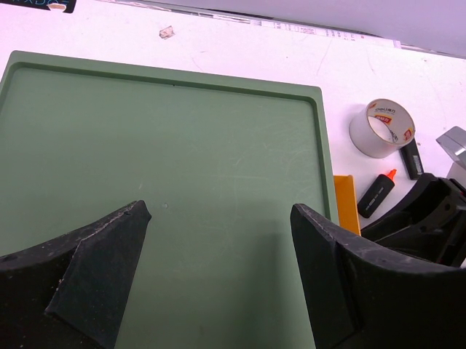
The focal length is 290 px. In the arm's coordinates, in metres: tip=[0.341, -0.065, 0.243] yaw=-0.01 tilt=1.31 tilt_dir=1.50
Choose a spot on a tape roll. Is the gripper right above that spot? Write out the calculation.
Tape roll: pixel (382, 129)
Spot straight below the gripper: (213, 215)
Offset right in the picture ≈ 0.316 m
Offset up in the picture ≈ 0.227 m
Picture right, in the arm's axes = (cos(yaw), sin(yaw)) = (cos(-0.01), sin(-0.01)) = (1.000, -0.010)
Picture up, in the arm's axes = (-sin(yaw), cos(yaw)) = (0.010, 1.000)
Move = offset right × picture right + offset up × picture up = 0.316 × (1.000, -0.010) + 0.227 × (0.010, 1.000) = (0.318, 0.224) m
New position = tip + move = (0.341, -0.065) + (0.318, 0.224) = (0.659, 0.159) m
Distance to move = √(0.318² + 0.224²) = 0.389 m
Lined up (within 0.02 m)? 0.389 ≥ 0.02, so no
